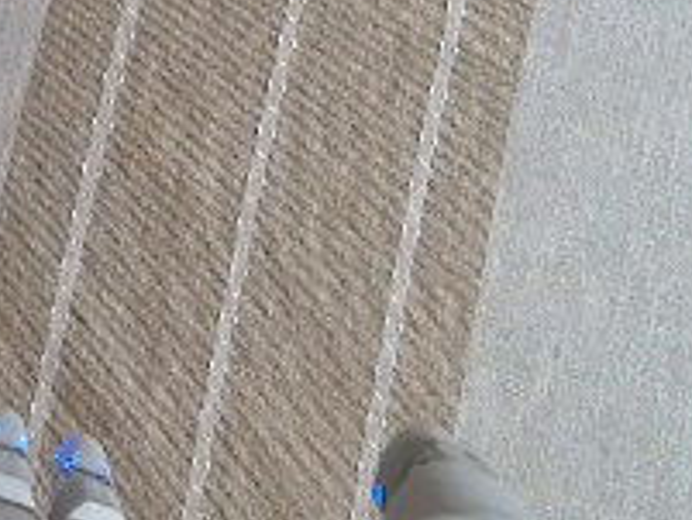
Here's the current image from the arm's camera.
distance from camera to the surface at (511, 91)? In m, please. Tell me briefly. From where the picture was taken, the surface at (511, 91) is about 0.586 m away.
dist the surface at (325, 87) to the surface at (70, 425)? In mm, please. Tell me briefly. The distance of the surface at (325, 87) from the surface at (70, 425) is about 261 mm.
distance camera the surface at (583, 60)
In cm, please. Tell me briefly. The surface at (583, 60) is at a depth of 61.2 cm.
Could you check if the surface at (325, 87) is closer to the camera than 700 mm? yes
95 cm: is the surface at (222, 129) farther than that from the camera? no
